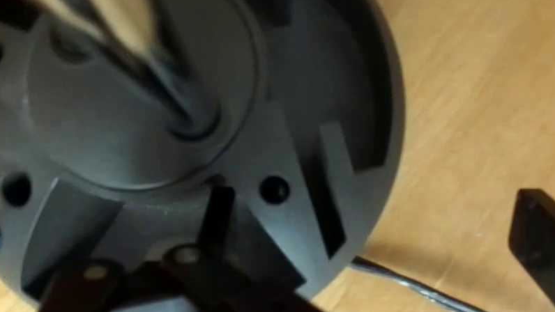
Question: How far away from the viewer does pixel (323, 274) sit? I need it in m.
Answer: 0.160 m.

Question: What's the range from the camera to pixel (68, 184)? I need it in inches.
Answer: 5.9 in.

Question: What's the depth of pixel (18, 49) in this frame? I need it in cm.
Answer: 15.7 cm.

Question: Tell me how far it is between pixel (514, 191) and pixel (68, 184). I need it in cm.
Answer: 17.8 cm.

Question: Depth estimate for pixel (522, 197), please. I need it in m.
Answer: 0.153 m.

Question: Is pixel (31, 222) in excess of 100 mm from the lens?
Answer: Yes.

